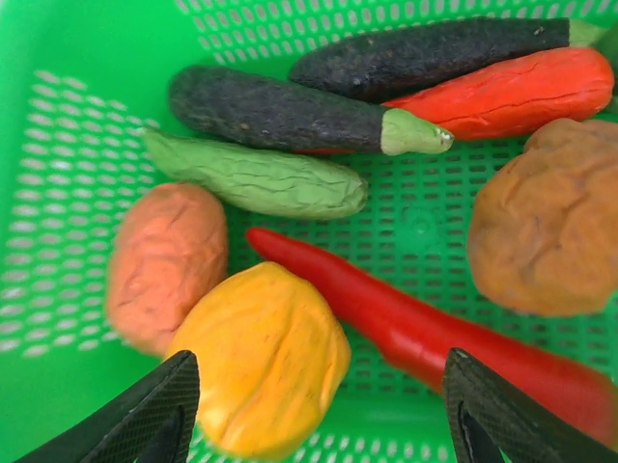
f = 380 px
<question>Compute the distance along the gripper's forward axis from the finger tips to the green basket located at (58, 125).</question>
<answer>About 111 millimeters.</answer>
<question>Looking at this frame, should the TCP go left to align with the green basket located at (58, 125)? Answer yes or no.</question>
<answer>Yes.</answer>
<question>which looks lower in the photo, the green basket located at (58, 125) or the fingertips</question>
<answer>The fingertips.</answer>
